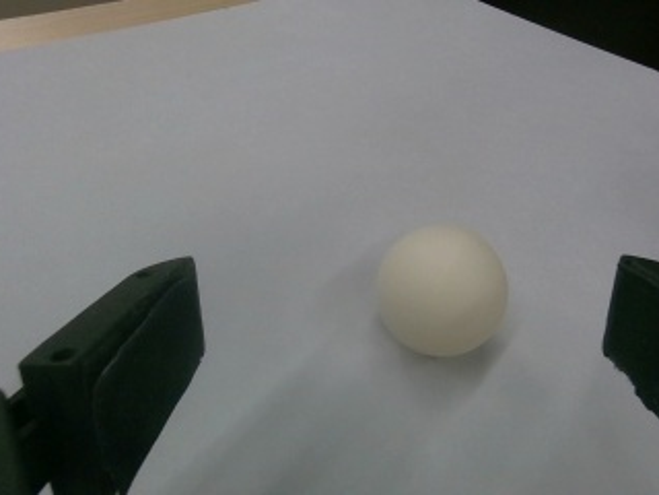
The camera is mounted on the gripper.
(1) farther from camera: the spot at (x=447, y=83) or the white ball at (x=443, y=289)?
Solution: The spot at (x=447, y=83) is more distant.
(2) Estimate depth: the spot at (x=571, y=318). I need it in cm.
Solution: About 15.8 centimeters.
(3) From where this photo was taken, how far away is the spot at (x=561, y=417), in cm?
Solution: I'd say 13.3 centimeters.
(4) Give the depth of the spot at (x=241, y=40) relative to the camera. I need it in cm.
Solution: That's 29.5 centimeters.
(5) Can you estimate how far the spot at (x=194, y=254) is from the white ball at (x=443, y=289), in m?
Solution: About 0.095 meters.
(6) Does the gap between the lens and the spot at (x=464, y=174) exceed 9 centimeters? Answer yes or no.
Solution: yes
